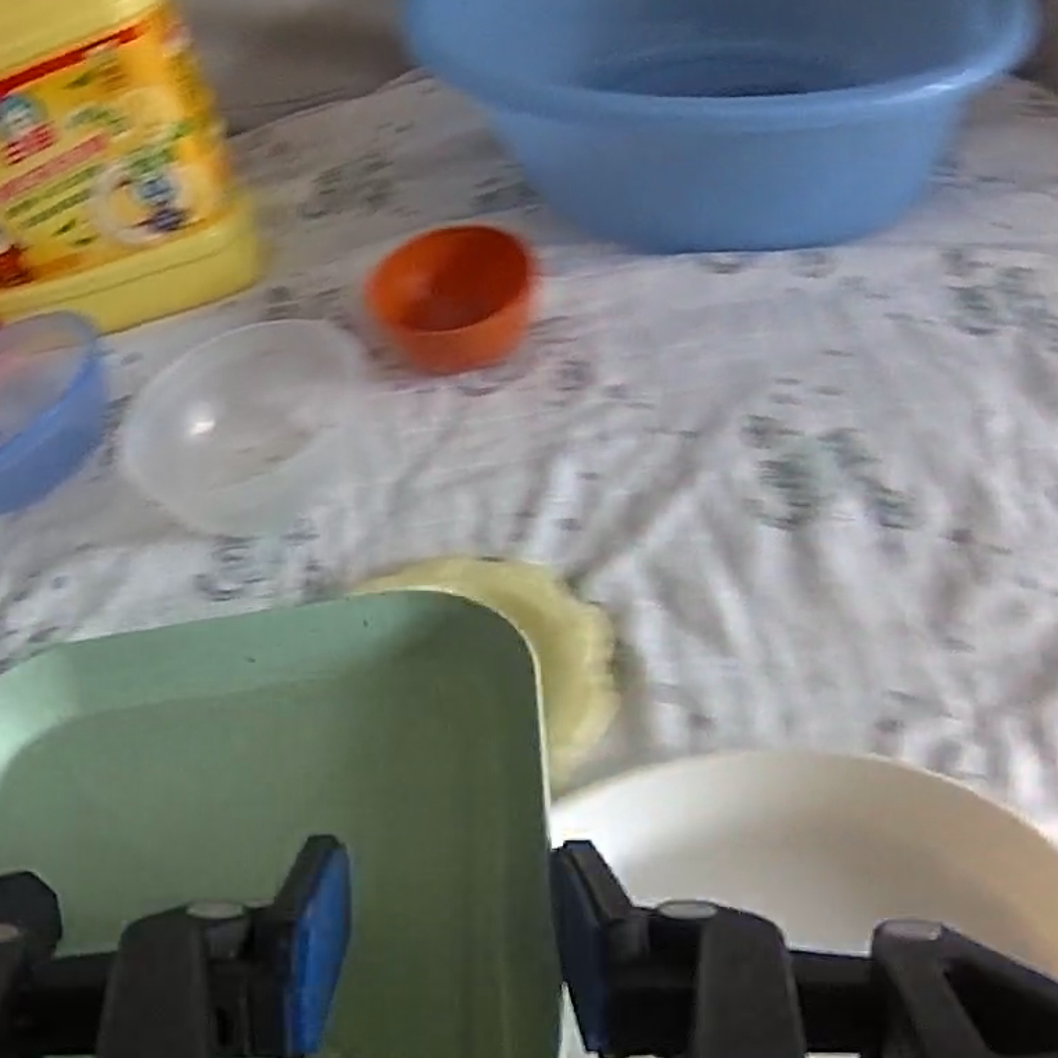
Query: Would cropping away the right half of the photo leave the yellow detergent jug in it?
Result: yes
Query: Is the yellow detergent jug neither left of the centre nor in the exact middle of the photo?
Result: no
